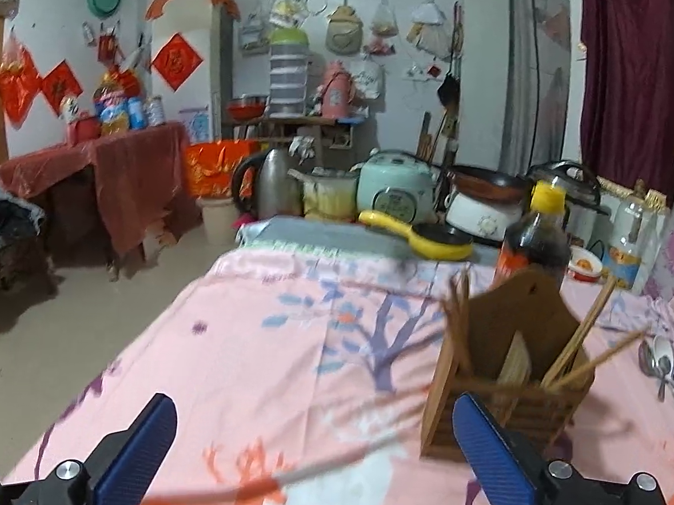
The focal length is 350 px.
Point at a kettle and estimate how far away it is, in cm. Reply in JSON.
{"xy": [274, 192], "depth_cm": 99.0}
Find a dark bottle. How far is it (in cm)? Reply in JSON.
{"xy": [535, 241], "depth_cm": 28.4}
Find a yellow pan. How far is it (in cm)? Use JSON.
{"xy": [433, 241], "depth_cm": 74.1}
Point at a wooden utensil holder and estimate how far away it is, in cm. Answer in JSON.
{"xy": [529, 305], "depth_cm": 28.6}
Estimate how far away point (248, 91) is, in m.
2.24
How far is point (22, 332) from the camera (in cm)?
127.1
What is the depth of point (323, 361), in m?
0.46
